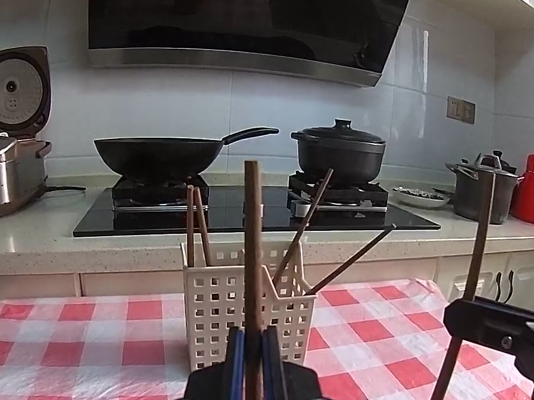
Depth-wise, of the brown wooden chopstick at (315, 199) and the wok, the nearer is the brown wooden chopstick.
In reality, the black pot at (342, 148) is 219mm wide.
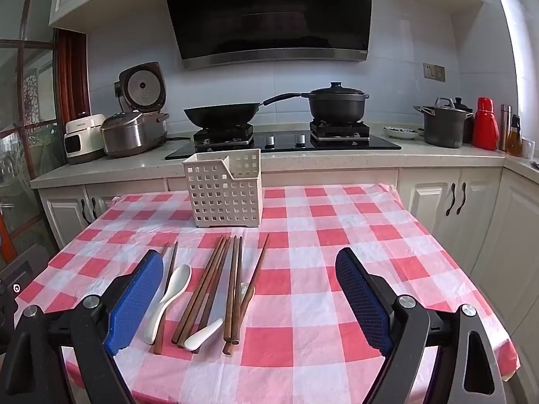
Depth-wise, of the pot at (444, 122) and the white perforated utensil basket, the nearer is the white perforated utensil basket.
In reality, the white perforated utensil basket is 149mm wide.
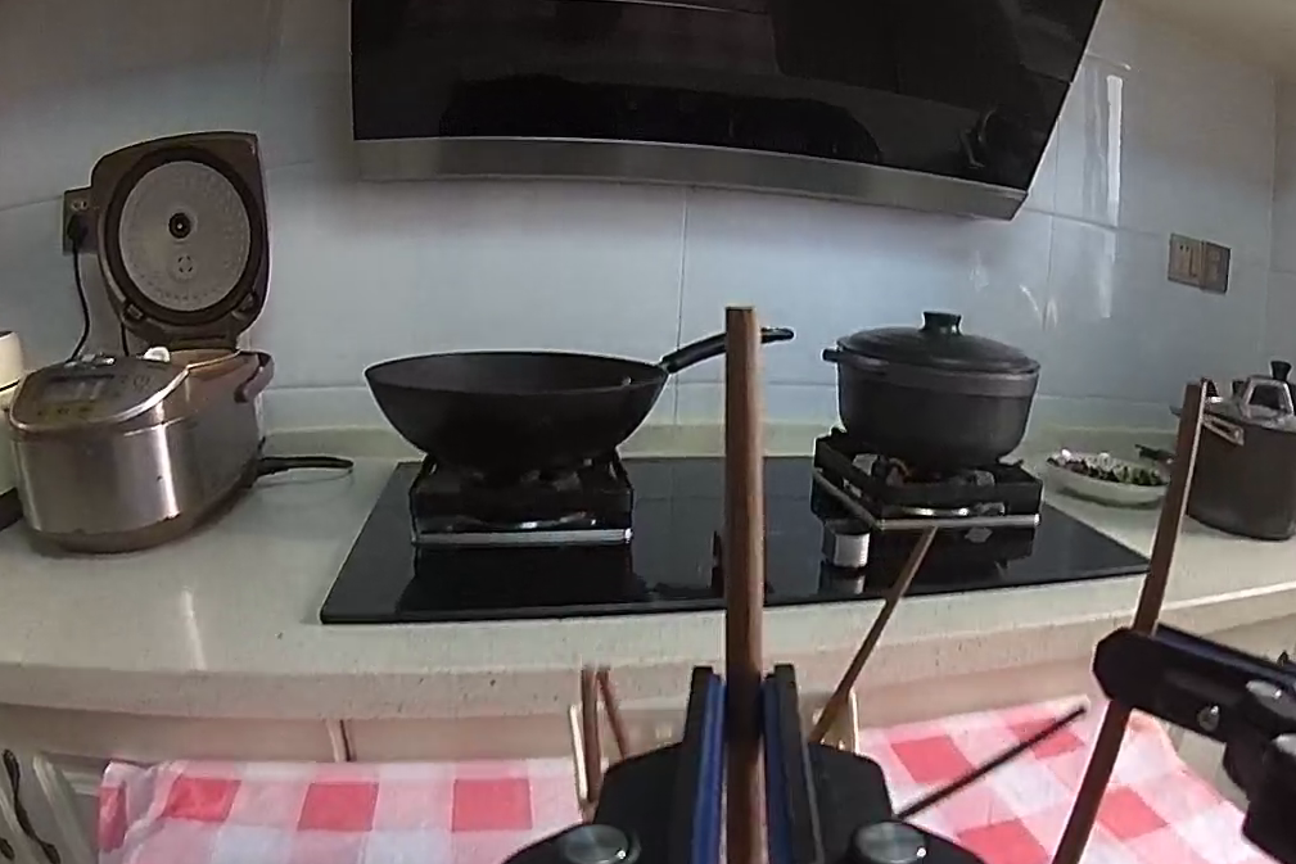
Depth-wise, of the wok and the black pot at (936, 398), the nearer is the wok.
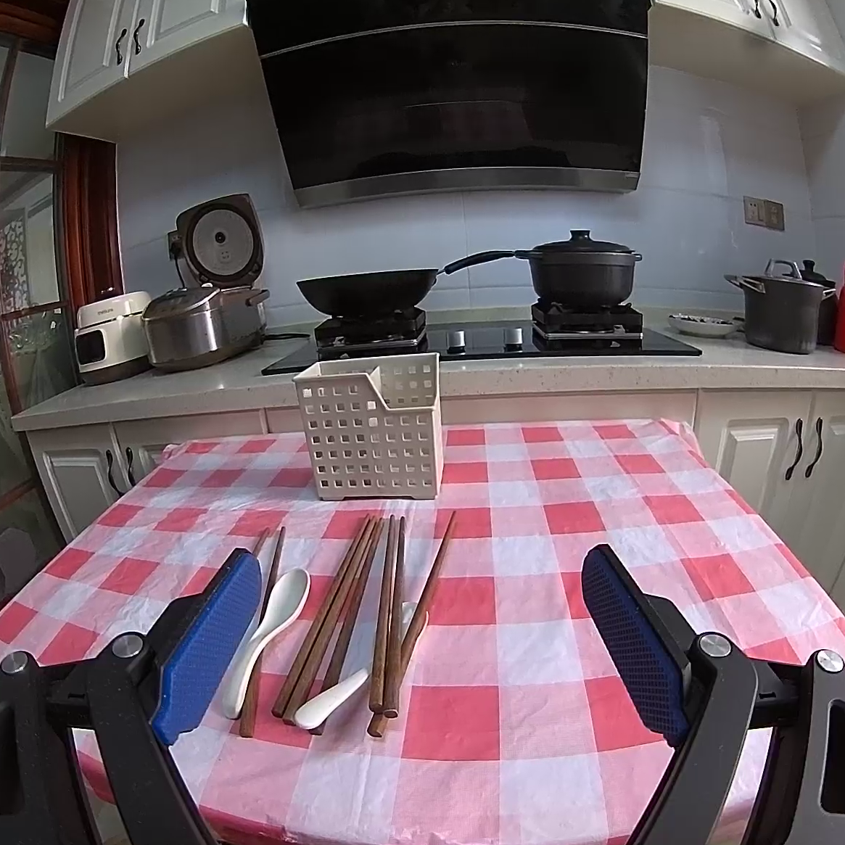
Depth-wise, of the pot at (195, 328) and the white perforated utensil basket, the nearer is the white perforated utensil basket.
